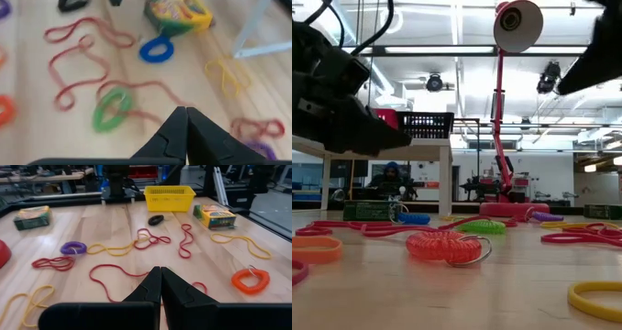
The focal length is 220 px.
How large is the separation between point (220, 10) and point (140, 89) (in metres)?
0.248

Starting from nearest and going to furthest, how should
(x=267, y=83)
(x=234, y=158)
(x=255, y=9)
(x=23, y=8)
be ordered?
(x=234, y=158) < (x=255, y=9) < (x=267, y=83) < (x=23, y=8)

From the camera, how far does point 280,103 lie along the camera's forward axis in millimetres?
304

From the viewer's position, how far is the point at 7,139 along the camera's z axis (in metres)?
0.247

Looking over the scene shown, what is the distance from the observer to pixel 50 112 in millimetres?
267

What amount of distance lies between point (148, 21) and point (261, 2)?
18.2 cm

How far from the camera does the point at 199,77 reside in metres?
0.317

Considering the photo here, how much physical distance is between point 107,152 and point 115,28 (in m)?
0.195

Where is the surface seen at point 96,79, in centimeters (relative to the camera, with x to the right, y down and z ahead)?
(-6.5, -0.4, 29.8)

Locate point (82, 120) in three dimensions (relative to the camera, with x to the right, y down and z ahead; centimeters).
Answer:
(-7.4, 4.4, 26.6)

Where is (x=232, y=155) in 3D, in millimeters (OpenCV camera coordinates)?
(25, 21, 59)

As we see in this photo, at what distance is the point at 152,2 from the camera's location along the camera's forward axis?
36.0 centimetres

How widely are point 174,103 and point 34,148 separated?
0.168 metres

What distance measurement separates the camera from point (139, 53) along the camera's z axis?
1.065 feet

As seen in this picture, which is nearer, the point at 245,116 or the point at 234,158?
the point at 234,158

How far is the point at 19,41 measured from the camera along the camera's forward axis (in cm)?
32.2

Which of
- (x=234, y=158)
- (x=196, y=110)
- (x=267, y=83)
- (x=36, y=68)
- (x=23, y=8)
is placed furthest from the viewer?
(x=23, y=8)

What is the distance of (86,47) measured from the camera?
1.074ft

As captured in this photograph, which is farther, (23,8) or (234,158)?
(23,8)

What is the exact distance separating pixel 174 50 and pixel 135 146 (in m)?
0.164

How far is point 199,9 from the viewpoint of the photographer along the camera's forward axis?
363mm

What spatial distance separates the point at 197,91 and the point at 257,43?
6.68 inches
